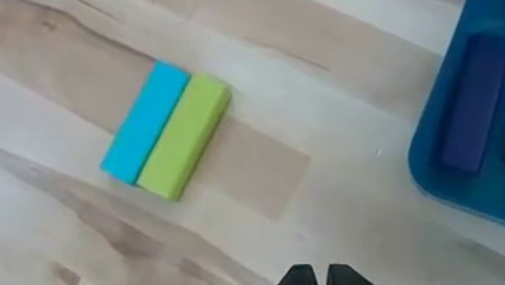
Let me know the length of the yellow-green block located at (174,157). (Unit: meters)
Answer:
0.075 metres
Estimate the yellow-green block located at (174,157)'s real width, not how big it looks in the image. (Unit: meters)
Answer:
0.026 metres
What distance separates the yellow-green block located at (174,157) from the camera in meters?
Answer:
0.309 metres
Please tell me the depth of the cyan-blue block located at (135,140) as seen from the camera. (Unit: meters)
Answer:
0.316 metres
